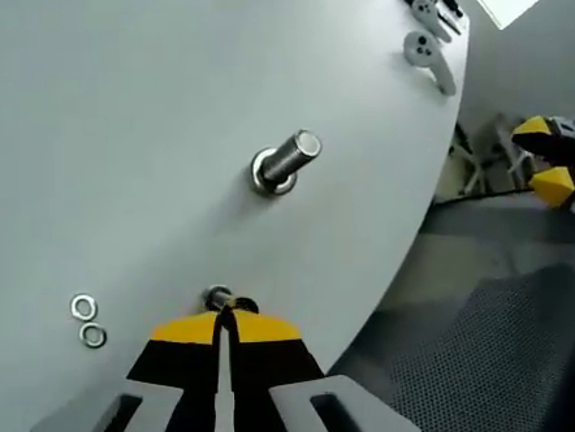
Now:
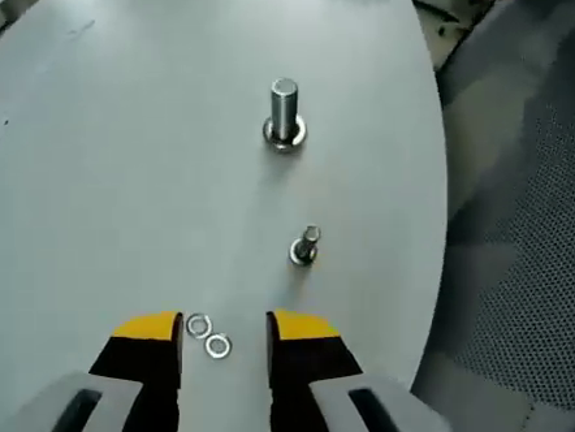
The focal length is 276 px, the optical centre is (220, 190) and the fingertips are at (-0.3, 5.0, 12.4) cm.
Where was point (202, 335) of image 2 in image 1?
[84, 317]
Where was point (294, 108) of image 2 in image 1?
[300, 165]
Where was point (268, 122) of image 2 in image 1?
[262, 154]
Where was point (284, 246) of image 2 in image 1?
[202, 282]
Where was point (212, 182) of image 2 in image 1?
[173, 175]
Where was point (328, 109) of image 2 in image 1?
[323, 177]
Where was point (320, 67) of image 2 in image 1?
[342, 130]
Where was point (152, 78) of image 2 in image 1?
[184, 25]
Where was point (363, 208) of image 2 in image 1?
[294, 288]
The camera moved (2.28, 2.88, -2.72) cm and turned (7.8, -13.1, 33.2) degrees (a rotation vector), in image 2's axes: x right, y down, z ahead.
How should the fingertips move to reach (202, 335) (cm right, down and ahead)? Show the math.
In image 1: (84, 317)
Lens distortion: too large to triangulate
Depth ≈ 18.2 cm
Right of the camera ≈ -1.3 cm
Down from the camera ≈ 10.6 cm
From the fingertips = (right, down, depth) - fingertips = (-1.3, 10.6, 18.2) - (-0.3, 5.0, 12.4) = (-1.0, 5.6, 5.8) cm
If I closed now, would that point be between the fingertips? no
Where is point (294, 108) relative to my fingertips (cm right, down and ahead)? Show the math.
In image 1: (300, 165)
Lens distortion: small
Without the rotation = (300, 165) rotated by (-7.8, 13.1, -33.2) degrees = (350, 139)
Disparity in x = 350 - 294 = 56 px
Pixels from centre = 350 - 220 = 130 px
Depth = (focal length · move right - pixels from centre · move ahead) / disparity = (276 · 2.28 - 130 · (-2.72)) / 56 = (629.28 - (-353.6)) / 56 = 982.88 / 56 = 17.6 cm
Right of the camera ≈ 5.0 cm
Down from the camera ≈ -5.6 cm
From the fingertips = (right, down, depth) - fingertips = (5.0, -5.6, 17.6) - (-0.3, 5.0, 12.4) = (5.3, -10.6, 5.2) cm
If I closed now, would that point be between the fingertips? no
